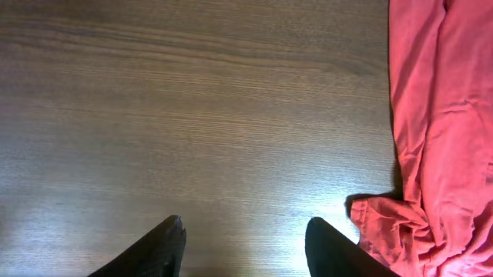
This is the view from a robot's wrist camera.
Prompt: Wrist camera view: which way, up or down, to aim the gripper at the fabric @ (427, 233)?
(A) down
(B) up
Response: A

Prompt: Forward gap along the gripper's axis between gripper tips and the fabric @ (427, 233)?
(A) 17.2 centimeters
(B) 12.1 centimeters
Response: A

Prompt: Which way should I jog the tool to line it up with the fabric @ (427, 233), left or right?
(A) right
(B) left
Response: A

